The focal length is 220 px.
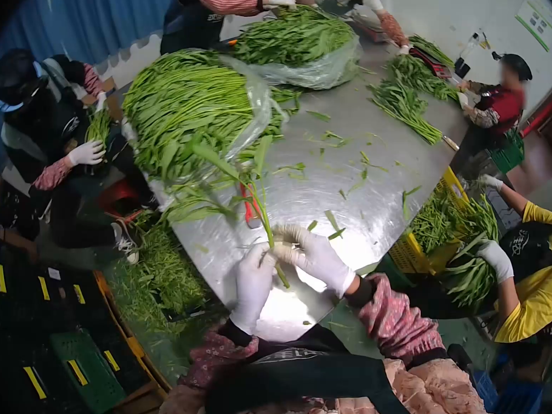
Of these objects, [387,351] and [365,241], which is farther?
[365,241]

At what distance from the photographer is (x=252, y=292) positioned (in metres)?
0.309

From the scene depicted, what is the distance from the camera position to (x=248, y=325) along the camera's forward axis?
11.68 inches

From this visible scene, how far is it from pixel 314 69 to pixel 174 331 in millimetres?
1481

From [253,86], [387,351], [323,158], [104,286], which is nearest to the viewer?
[387,351]

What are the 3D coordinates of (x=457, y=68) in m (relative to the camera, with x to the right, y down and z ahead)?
(1.351, -1.053, 0.944)

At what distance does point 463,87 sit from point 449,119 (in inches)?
11.47

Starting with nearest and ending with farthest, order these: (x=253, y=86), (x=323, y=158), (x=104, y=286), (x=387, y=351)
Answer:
(x=387, y=351)
(x=253, y=86)
(x=323, y=158)
(x=104, y=286)

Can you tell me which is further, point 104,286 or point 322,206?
point 104,286

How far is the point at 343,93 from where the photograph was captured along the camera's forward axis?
0.789 metres

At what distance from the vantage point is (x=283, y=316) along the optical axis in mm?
487

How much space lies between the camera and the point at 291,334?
46.7 centimetres

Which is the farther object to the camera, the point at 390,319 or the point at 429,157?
the point at 429,157

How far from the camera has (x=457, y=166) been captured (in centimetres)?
121.8

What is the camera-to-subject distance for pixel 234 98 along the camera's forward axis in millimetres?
590

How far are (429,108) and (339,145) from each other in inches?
48.77

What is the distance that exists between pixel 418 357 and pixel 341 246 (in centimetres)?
36.3

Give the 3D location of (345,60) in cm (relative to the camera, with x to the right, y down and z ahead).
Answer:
(27.4, -59.5, 70.6)

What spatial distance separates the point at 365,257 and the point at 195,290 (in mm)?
885

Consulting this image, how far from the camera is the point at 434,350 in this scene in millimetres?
219

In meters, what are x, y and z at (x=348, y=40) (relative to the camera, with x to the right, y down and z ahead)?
(0.308, -0.737, 0.713)

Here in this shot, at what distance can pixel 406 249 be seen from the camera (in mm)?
896

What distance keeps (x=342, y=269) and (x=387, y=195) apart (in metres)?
0.423
